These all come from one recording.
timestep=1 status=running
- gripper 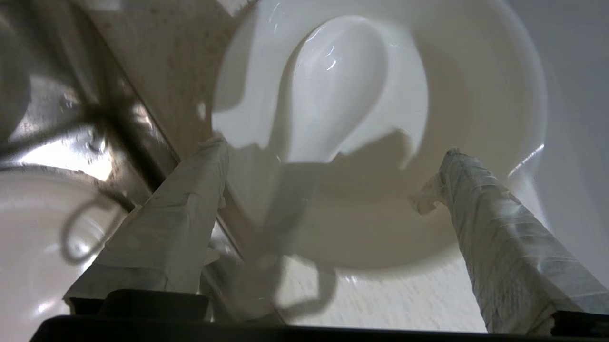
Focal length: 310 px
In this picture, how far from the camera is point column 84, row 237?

0.305 metres

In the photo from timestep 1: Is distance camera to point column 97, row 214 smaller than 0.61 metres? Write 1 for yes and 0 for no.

1

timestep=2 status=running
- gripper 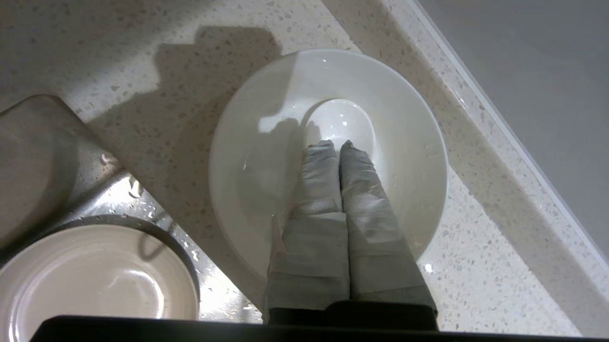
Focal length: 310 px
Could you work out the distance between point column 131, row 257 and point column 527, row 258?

0.381 metres

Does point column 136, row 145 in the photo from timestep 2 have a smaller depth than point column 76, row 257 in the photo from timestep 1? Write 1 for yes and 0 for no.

1

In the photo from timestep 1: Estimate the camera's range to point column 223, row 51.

0.164 metres

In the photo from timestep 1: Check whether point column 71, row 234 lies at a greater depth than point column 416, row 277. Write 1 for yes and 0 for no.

1

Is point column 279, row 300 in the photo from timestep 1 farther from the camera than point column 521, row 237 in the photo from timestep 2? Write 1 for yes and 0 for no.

0

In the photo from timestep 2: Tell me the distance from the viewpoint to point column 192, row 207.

0.175 metres

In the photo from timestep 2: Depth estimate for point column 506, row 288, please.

0.223 metres

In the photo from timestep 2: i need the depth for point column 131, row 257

0.347 metres

